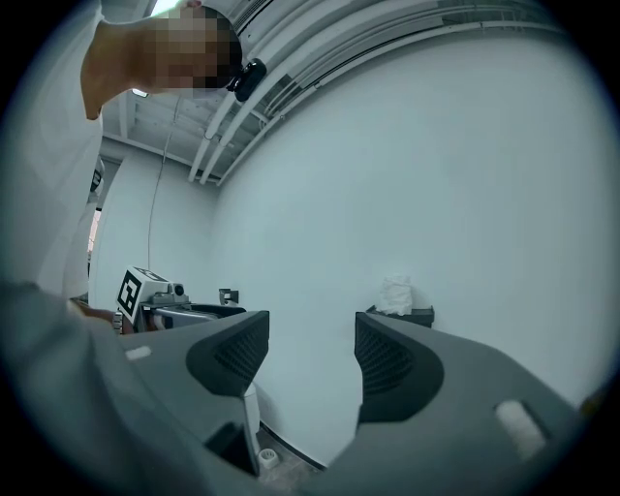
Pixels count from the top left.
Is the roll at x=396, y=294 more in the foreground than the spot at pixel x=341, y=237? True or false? true
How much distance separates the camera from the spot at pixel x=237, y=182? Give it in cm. ~155.2 cm
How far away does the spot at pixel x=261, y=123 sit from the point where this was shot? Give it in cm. ~117.8 cm
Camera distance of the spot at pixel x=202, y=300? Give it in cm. ~167.7 cm
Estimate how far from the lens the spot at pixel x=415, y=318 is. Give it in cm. ~28.4 cm
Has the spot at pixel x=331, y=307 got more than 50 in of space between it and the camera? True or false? false
